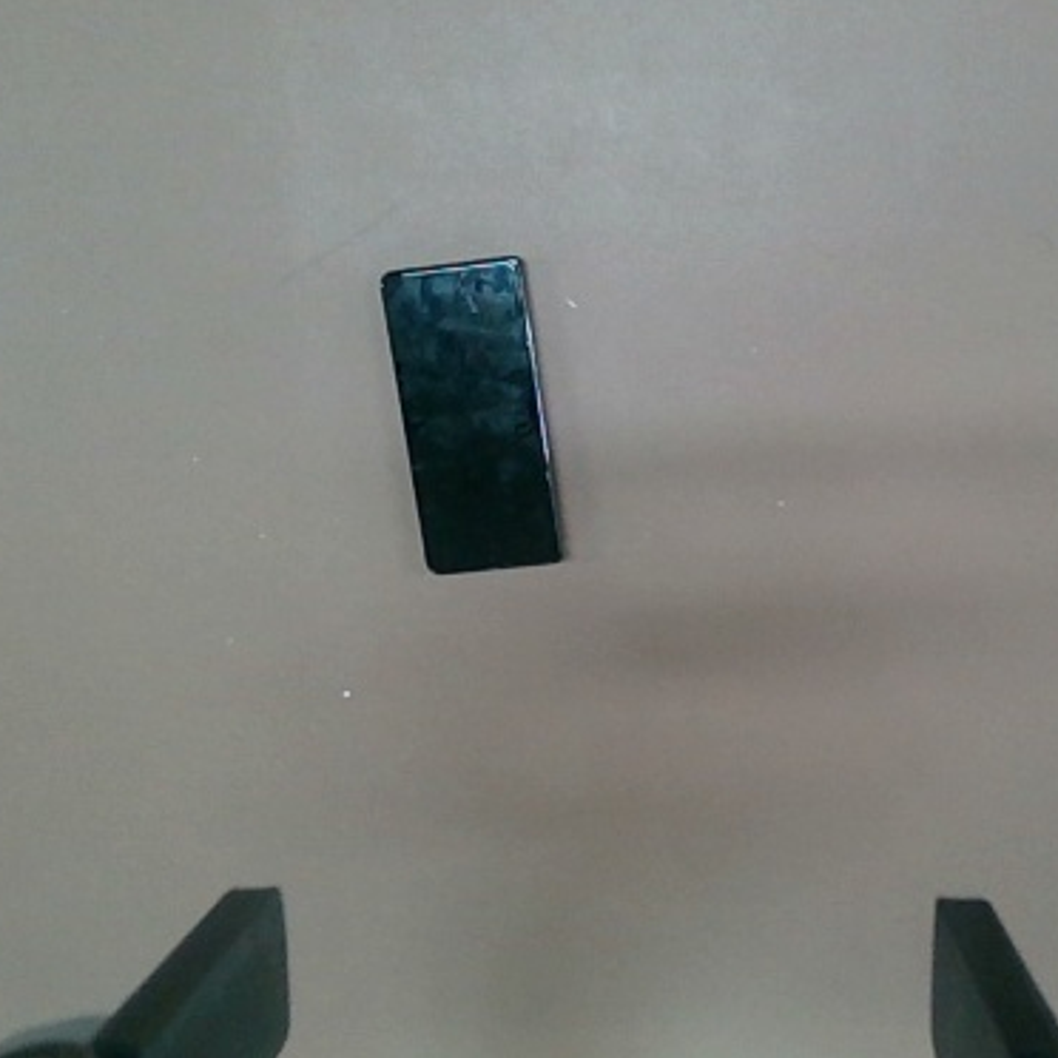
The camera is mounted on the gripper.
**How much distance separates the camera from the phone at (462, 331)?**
About 55.7 cm

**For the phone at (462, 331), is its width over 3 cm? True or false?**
True

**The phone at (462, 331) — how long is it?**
About 15.7 cm

